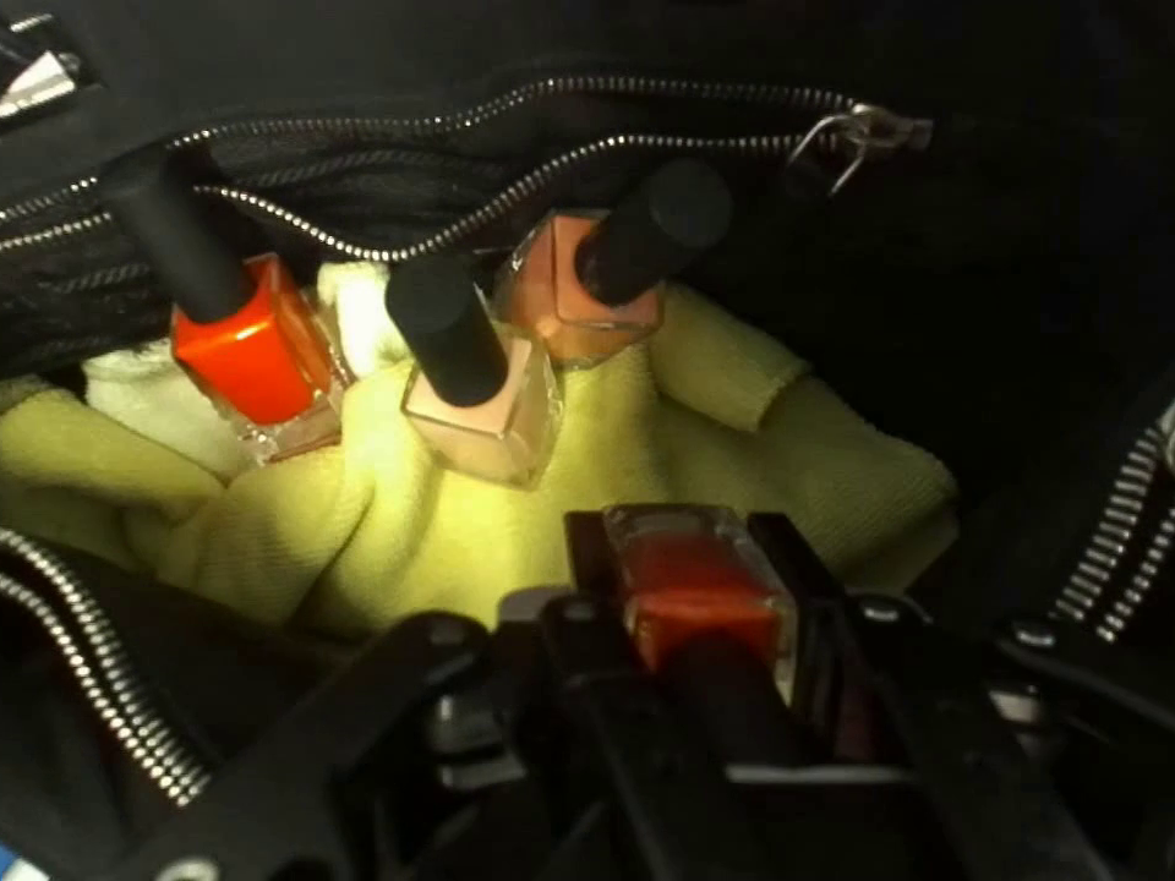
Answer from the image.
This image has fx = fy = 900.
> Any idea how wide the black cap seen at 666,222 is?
0.016 m
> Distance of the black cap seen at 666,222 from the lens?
0.152 m
